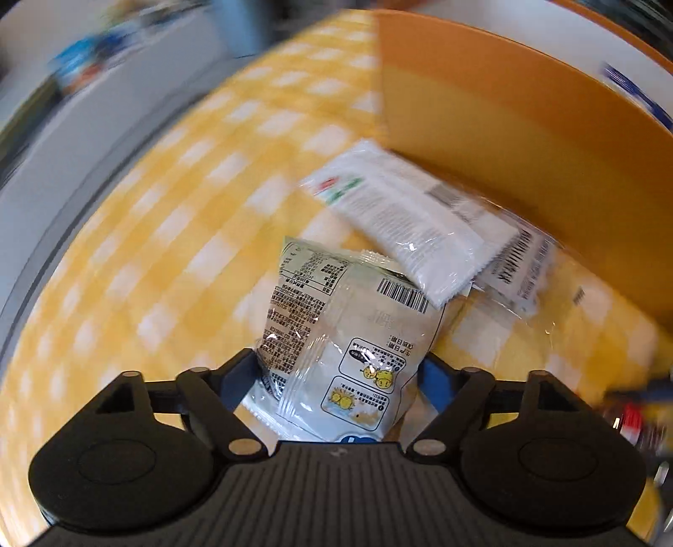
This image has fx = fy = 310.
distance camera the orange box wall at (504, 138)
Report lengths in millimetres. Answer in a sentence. The estimated depth of the orange box wall at (504, 138) from the camera is 129 millimetres.
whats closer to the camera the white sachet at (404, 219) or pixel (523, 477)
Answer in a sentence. Between the white sachet at (404, 219) and pixel (523, 477), the lens is nearest to pixel (523, 477).
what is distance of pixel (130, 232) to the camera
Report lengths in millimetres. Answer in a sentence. Pixel (130, 232) is at a depth of 227 millimetres.
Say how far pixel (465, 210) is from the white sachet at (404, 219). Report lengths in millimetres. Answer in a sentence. The real-world distance between pixel (465, 210) and the white sachet at (404, 219) is approximately 32 millimetres.
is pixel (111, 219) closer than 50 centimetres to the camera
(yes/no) Yes.
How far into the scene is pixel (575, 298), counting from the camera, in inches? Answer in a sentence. Pixel (575, 298) lies at roughly 5.8 inches from the camera.
